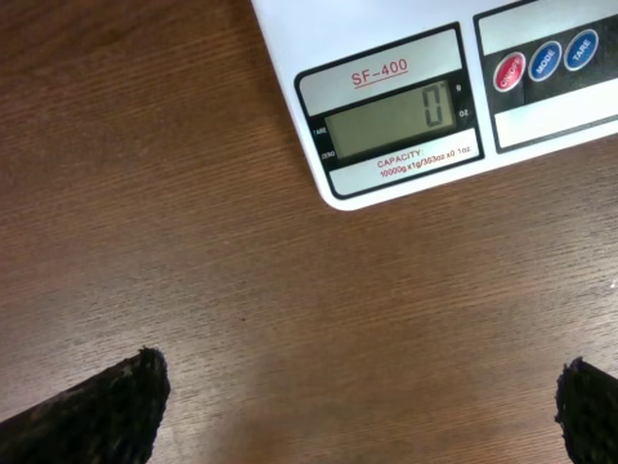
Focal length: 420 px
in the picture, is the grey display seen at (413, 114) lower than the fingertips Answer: No.
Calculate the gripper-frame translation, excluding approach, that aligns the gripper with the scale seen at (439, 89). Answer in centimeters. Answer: Right: 2.9 centimetres and up: 5.0 centimetres.
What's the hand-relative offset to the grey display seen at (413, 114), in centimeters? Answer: Right: 1.9 centimetres, up: 4.0 centimetres and forward: 10.7 centimetres.
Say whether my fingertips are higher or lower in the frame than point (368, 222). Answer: Lower.
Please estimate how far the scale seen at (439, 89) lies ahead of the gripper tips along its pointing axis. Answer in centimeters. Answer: Approximately 10.8 centimetres.
